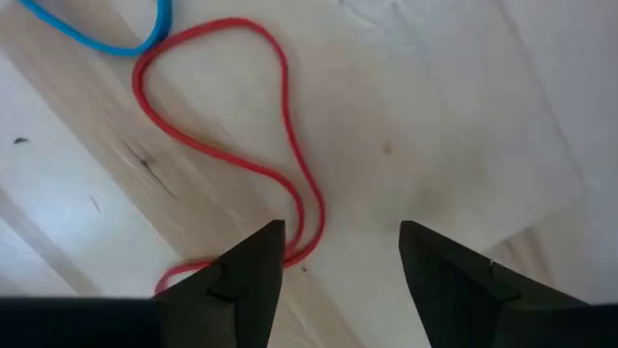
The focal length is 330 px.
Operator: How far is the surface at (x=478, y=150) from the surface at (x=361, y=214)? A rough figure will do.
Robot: 4cm
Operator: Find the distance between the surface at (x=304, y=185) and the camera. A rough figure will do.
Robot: 11cm
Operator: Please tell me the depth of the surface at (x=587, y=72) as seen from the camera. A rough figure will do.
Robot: 10cm
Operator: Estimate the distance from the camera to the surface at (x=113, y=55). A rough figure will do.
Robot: 10cm
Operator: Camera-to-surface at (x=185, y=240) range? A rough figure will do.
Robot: 12cm
